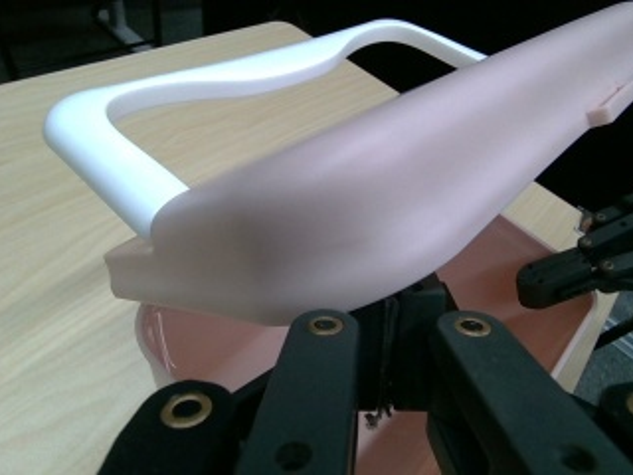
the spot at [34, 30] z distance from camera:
161 centimeters
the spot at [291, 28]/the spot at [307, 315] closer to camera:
The spot at [307, 315]
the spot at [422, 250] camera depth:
8 centimeters
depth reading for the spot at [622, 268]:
22 centimeters
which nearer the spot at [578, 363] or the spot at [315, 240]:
The spot at [315, 240]
